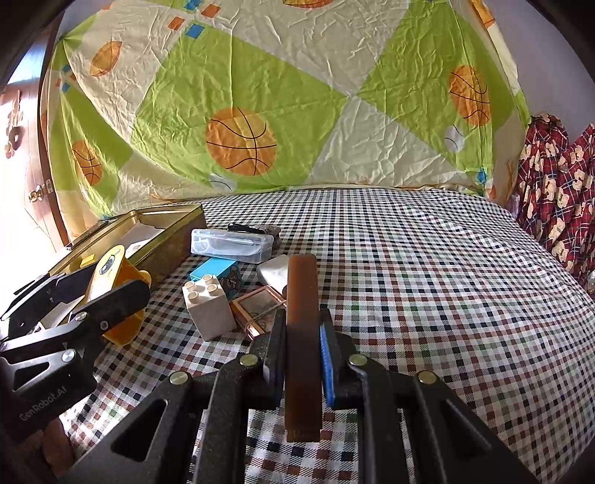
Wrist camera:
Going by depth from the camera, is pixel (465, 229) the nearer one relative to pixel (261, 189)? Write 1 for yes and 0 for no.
1

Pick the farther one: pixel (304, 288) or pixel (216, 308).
Pixel (216, 308).

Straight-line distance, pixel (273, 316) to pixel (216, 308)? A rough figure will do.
43 mm.

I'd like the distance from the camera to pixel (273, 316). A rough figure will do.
164 mm.

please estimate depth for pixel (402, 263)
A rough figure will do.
238 mm.

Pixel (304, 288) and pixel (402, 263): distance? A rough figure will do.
167 mm.

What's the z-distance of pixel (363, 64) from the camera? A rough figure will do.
326 mm.

